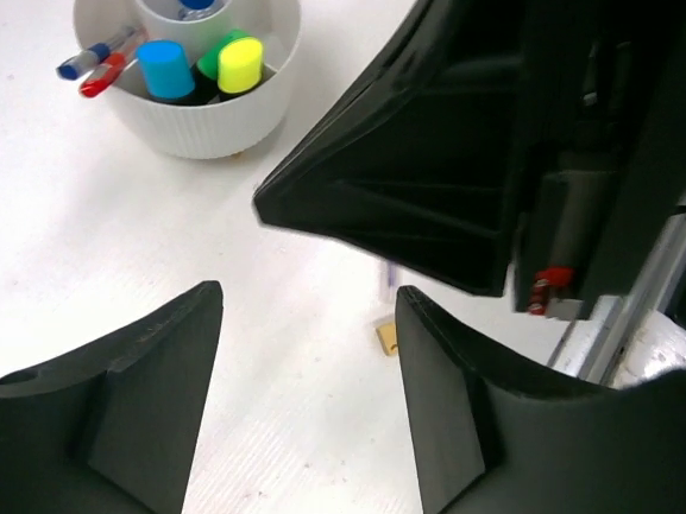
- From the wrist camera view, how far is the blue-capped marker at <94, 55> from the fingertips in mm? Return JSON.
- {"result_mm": 215}
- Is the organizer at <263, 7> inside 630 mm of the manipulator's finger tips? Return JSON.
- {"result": true}
